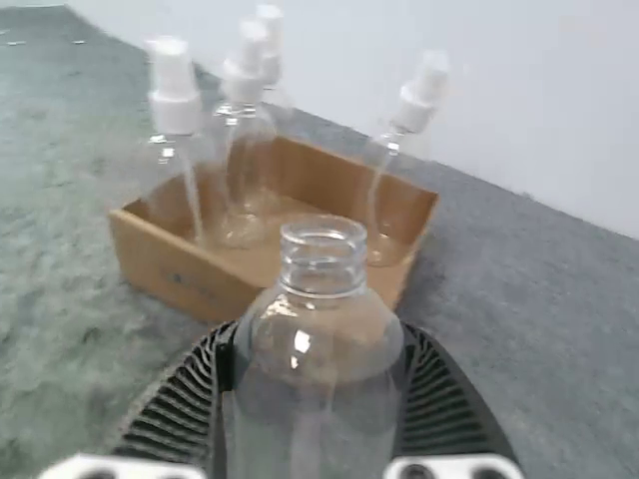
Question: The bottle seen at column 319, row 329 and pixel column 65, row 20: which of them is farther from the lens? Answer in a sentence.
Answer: When the bottle seen at column 319, row 329 and pixel column 65, row 20 are compared by camera distance, the farther is pixel column 65, row 20.

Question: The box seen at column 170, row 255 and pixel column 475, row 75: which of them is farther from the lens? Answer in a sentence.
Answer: When the box seen at column 170, row 255 and pixel column 475, row 75 are compared by camera distance, the farther is pixel column 475, row 75.

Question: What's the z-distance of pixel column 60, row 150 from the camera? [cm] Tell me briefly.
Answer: Pixel column 60, row 150 sits 38.0 cm from the camera.

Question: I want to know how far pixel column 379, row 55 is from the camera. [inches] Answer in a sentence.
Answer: The z-distance from the camera to pixel column 379, row 55 is 17.6 in.

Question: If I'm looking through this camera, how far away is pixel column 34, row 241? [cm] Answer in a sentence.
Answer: In camera coordinates, pixel column 34, row 241 has a depth of 29.5 cm.

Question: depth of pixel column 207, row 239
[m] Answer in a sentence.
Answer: In this image, the depth of pixel column 207, row 239 is roughly 0.319 m.

